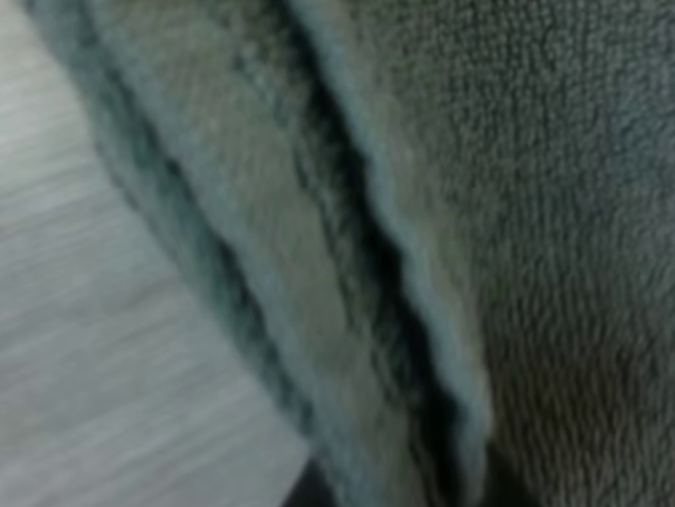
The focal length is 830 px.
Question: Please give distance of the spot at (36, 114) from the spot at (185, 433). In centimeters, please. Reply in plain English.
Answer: distance from the spot at (36, 114) to the spot at (185, 433) is roughly 4.6 cm

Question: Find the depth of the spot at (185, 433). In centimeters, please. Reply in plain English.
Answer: The spot at (185, 433) is at a depth of 11.5 cm.

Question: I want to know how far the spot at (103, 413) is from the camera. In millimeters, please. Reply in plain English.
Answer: The distance between the lens and the spot at (103, 413) is 112 mm.

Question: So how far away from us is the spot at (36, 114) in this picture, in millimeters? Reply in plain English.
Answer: The camera is separated from the spot at (36, 114) by 105 mm.

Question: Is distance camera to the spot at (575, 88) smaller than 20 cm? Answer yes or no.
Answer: yes

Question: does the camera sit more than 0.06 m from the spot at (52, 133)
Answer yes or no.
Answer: yes

